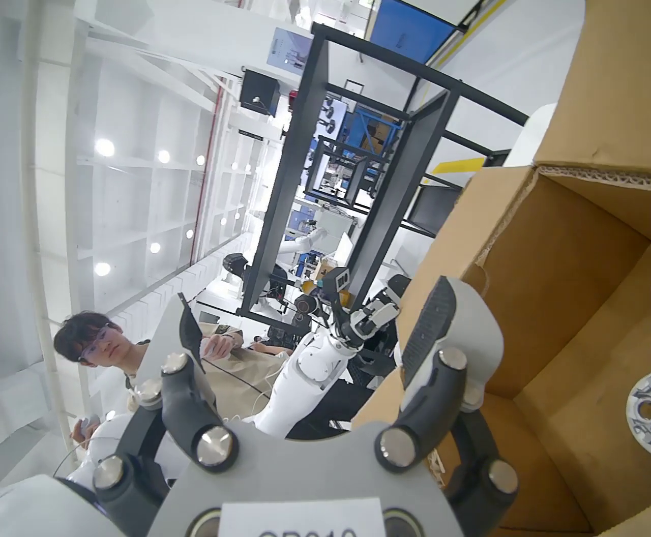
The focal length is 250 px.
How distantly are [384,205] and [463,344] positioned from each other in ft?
2.532

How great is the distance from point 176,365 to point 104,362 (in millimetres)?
1180

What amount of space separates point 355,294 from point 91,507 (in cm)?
72.4

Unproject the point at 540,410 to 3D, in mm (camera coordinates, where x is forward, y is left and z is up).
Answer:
(255, -242, -158)

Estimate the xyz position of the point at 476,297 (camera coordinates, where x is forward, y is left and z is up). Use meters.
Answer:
(0.087, -0.055, -0.011)

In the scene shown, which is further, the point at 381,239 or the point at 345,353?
the point at 381,239

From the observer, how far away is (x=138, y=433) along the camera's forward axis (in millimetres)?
67

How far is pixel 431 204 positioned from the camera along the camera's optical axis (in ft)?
5.861

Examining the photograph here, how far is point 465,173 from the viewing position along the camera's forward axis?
1.623 m

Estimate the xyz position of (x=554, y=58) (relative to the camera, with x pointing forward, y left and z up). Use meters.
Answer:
(1.162, -1.269, 1.134)

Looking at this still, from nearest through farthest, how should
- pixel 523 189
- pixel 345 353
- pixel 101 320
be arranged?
pixel 523 189 < pixel 345 353 < pixel 101 320

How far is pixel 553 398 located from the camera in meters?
0.247

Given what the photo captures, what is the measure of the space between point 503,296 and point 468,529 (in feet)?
0.740

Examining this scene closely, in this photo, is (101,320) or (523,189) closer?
(523,189)

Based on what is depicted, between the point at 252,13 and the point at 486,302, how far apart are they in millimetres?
4373

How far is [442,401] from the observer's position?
0.065 m

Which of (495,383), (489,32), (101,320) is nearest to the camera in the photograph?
(495,383)

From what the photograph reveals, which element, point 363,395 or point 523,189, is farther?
point 363,395

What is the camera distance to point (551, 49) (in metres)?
1.195

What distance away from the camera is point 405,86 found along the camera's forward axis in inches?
125.36

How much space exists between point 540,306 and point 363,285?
1.781 feet

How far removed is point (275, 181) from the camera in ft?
2.113

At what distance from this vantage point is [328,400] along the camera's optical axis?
898 millimetres
